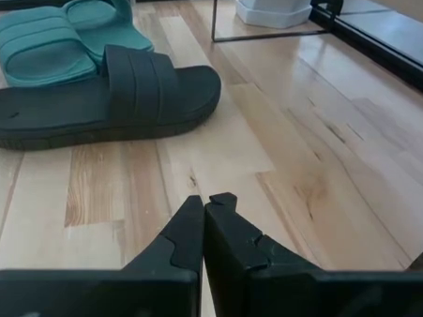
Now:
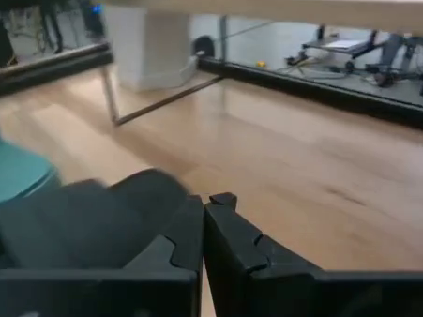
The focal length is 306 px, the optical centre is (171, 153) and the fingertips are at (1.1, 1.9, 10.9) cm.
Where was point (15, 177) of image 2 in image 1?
[129, 45]
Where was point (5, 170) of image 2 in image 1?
[126, 40]
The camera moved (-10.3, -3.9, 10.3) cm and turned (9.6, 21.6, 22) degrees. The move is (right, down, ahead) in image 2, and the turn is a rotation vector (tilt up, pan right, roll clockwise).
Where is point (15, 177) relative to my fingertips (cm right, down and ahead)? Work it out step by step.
Match in image 1: (129, 45)
Lens distortion: small
With the camera's turn undone = (129, 45) rotated by (-9.6, -21.6, -22) degrees = (-28, 137)
Disparity in x = -28 - 15 = -43 px
Pixels from centre = -28 - 171 = -199 px
Depth = (focal length × move right - pixels from centre × move ahead) / disparity = (306 × (-10.3) - (-199) × 10.3) / (-43) = (-3151.8 - (-2049.7)) / (-43) = -1102.1 / (-43) = 25.6 cm
Right of the camera = (x - centre x) × depth / focal length = (15 - 171) × 25.6 / 306 = -13.1 cm
Down from the camera = (y - centre y) × depth / focal length = (177 - 153) × 25.6 / 306 = 2.0 cm
Offset = (right, down, depth) - fingertips = (-13.1, 2.0, 25.6) - (1.1, 1.9, 10.9) = (-14.2, 0.1, 14.7) cm
Between the fingers? no
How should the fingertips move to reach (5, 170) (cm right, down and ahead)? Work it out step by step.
Match in image 1: (126, 40)
Lens distortion: small
With the camera's turn undone = (126, 40) rotated by (-9.6, -21.6, -22) degrees = (-34, 133)
Disparity in x = -34 - 5 = -39 px
Pixels from centre = -34 - 171 = -205 px
Depth = (focal length × move right - pixels from centre × move ahead) / disparity = (306 × (-10.3) - (-205) × 10.3) / (-39) = (-3151.8 - (-2111.5)) / (-39) = -1040.3 / (-39) = 26.7 cm
Right of the camera ≈ -14.7 cm
Down from the camera ≈ 1.4 cm
Offset = (right, down, depth) - fingertips = (-14.7, 1.4, 26.7) - (1.1, 1.9, 10.9) = (-15.8, -0.5, 15.8) cm
Between the fingers? no
